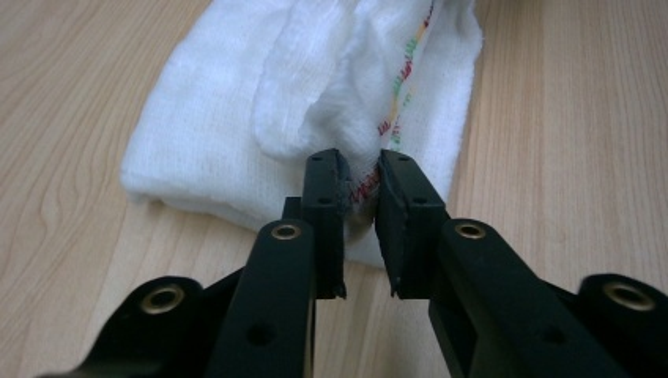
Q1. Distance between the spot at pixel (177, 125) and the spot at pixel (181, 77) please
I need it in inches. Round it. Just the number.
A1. 1

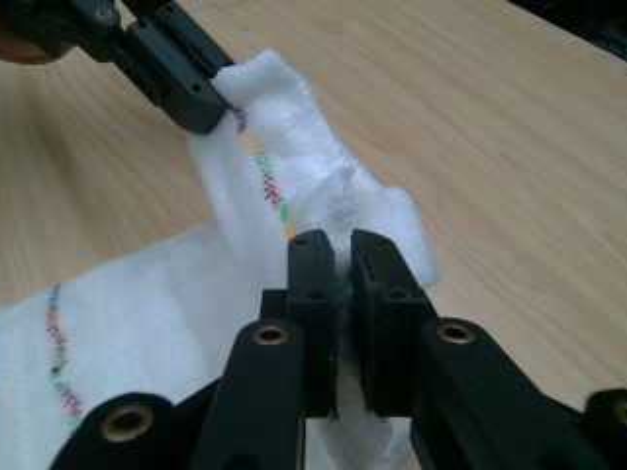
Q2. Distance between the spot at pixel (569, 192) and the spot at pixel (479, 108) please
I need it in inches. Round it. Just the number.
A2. 3

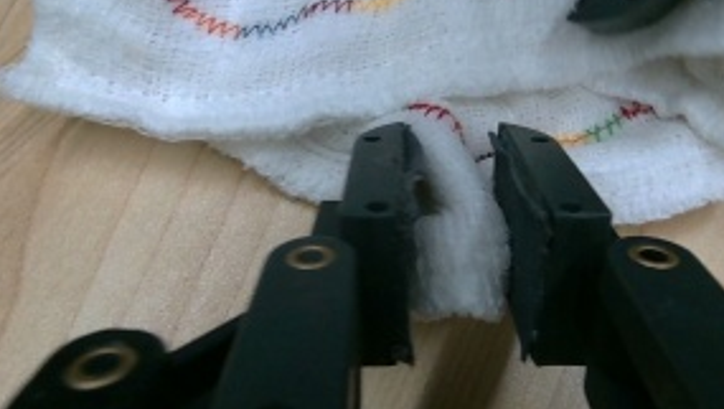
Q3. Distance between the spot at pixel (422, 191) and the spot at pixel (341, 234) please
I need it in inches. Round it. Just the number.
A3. 1

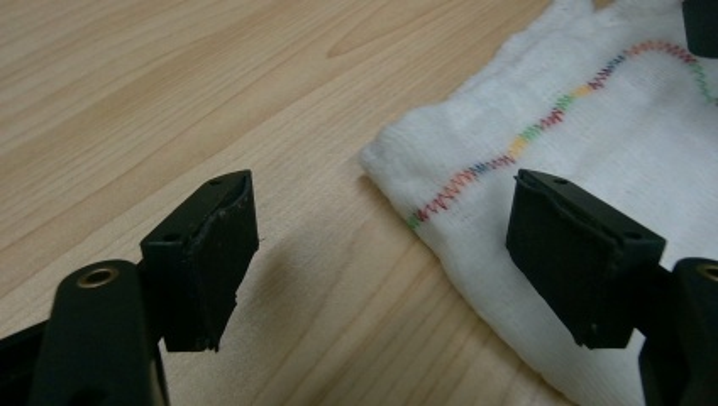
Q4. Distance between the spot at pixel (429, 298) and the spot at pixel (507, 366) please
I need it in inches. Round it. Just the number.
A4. 1

